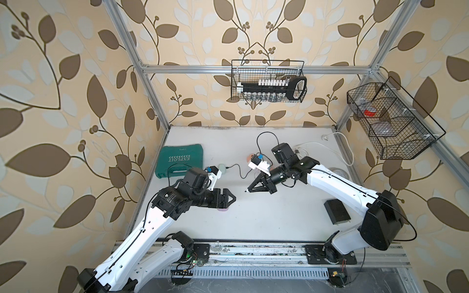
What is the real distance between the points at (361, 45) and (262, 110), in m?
0.589
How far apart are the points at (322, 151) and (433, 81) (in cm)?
55.6
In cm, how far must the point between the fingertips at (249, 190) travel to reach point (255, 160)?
13.1
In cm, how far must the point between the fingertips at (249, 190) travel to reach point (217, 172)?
14.6
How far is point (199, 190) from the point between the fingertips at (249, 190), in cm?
22.0
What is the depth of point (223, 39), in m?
0.839
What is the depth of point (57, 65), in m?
0.541
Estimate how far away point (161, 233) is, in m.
0.465
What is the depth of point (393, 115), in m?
0.773
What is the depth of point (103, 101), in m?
0.726
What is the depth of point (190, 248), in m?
0.665
